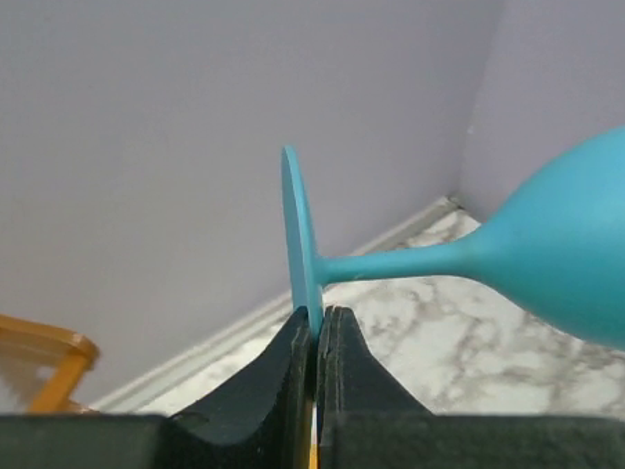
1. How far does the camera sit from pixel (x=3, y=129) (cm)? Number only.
45.2
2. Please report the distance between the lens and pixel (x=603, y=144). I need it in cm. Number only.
16.2
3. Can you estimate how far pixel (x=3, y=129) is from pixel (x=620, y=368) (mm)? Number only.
795
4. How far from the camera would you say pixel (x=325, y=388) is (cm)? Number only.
9.1
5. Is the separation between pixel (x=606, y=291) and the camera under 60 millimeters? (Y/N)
N
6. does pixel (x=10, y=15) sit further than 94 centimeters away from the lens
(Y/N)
N
